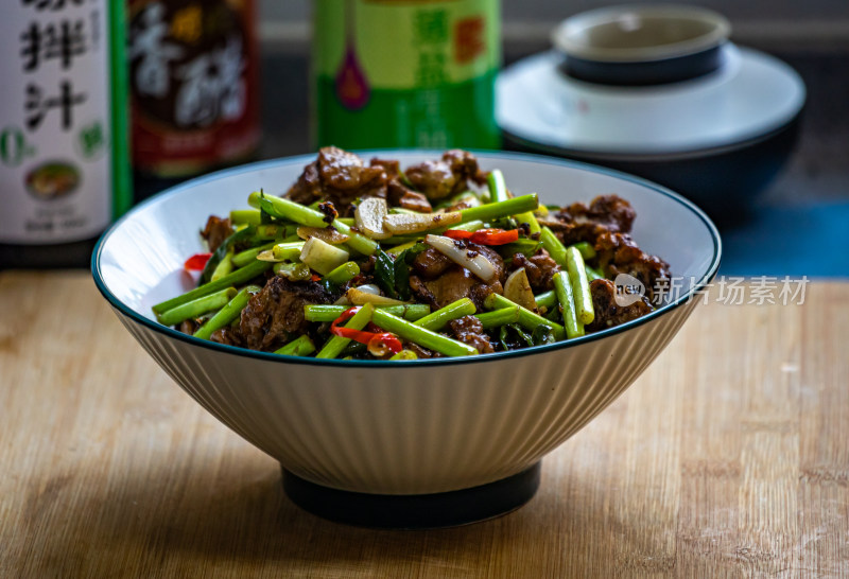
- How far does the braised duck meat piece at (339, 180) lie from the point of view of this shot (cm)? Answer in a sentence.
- From where the picture was taken, the braised duck meat piece at (339, 180) is about 62.9 centimetres away.
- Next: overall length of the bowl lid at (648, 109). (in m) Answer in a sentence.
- In the real world, the longest dimension of the bowl lid at (648, 109) is about 0.156 metres.
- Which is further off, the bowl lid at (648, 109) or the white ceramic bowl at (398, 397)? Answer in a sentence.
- When the bowl lid at (648, 109) and the white ceramic bowl at (398, 397) are compared by camera distance, the farther is the bowl lid.
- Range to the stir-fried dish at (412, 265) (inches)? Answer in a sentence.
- From the lens, the stir-fried dish at (412, 265) is about 23.1 inches away.
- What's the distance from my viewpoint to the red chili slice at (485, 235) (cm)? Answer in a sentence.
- The camera is separated from the red chili slice at (485, 235) by 59.7 centimetres.
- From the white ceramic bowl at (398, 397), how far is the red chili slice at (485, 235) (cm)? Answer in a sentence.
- The actual distance between the white ceramic bowl at (398, 397) and the red chili slice at (485, 235) is close to 7.8 centimetres.
